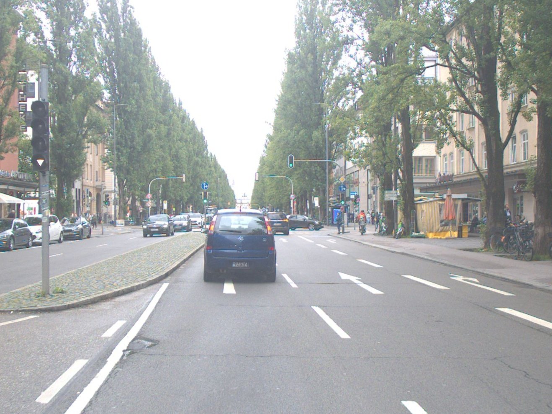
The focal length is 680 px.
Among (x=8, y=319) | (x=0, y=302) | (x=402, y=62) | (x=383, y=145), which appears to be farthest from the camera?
(x=383, y=145)

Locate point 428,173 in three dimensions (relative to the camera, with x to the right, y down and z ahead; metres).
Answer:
(18.03, -3.74, 80.55)

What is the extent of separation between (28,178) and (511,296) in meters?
53.7

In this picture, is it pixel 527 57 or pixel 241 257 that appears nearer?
pixel 241 257

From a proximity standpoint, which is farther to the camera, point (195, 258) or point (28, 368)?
point (195, 258)

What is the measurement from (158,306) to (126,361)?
4.40 m

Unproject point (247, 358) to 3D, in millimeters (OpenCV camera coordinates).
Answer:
(-301, 1554, 7267)

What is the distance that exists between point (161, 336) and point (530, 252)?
20.7 m

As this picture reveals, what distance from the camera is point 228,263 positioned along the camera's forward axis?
48.0ft

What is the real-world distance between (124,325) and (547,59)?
16814mm

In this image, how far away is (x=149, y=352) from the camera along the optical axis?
24.5 ft

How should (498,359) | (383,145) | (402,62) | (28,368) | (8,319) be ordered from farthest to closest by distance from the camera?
(383,145) → (402,62) → (8,319) → (498,359) → (28,368)

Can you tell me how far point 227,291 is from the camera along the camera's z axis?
1350 centimetres

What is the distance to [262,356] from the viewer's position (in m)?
7.44

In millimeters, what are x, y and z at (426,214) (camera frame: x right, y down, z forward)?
(9112, 461, 41264)

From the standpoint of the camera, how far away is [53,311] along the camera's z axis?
10.3 m

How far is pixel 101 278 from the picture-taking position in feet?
47.6

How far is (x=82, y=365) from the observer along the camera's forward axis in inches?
267

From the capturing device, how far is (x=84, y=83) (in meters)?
58.5

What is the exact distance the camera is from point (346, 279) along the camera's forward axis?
52.3ft

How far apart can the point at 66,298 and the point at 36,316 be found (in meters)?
1.46

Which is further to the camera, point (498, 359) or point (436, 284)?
point (436, 284)

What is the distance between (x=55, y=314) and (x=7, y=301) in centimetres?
157
